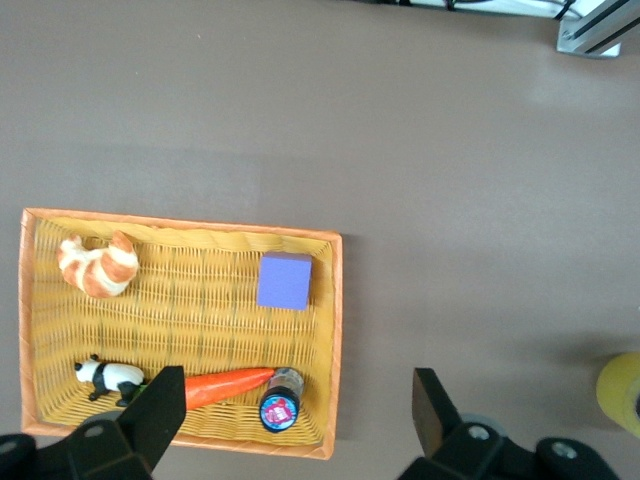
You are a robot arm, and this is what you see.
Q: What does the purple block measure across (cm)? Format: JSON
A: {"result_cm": 6.0}
